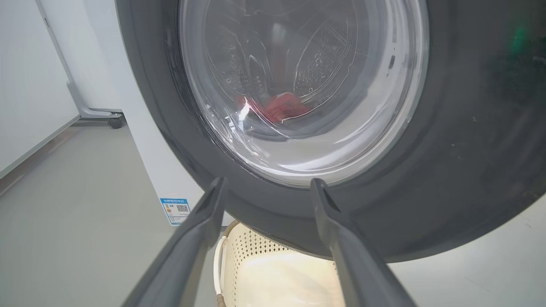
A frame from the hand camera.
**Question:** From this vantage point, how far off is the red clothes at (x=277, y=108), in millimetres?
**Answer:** 422 mm

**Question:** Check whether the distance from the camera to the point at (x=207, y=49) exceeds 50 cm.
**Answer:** Nope

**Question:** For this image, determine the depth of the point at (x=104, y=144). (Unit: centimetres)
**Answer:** 83 cm

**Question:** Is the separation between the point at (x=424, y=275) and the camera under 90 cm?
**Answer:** Yep

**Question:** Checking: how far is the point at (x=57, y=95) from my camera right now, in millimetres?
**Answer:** 808 mm

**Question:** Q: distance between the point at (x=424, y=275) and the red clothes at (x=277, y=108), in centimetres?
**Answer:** 52 cm

